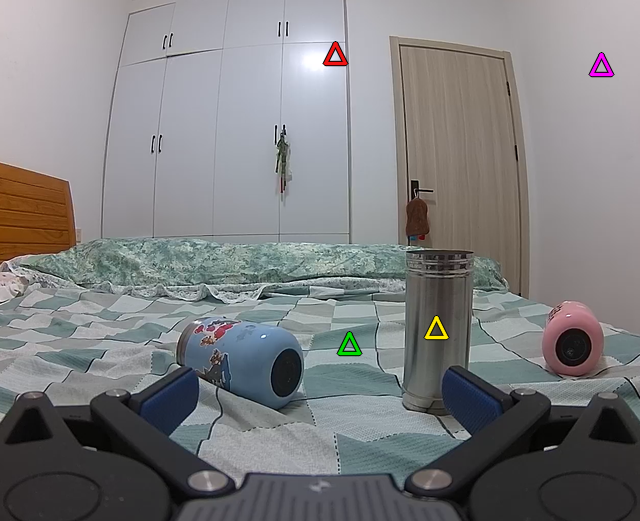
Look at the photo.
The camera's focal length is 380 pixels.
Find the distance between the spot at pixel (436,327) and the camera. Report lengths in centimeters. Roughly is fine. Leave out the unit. 32
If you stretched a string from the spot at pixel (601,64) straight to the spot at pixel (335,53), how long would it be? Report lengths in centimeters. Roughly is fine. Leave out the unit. 171
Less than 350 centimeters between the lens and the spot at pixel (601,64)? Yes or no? yes
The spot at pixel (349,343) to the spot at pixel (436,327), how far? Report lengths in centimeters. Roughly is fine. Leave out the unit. 28
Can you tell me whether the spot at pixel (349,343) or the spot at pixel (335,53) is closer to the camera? spot at pixel (349,343)
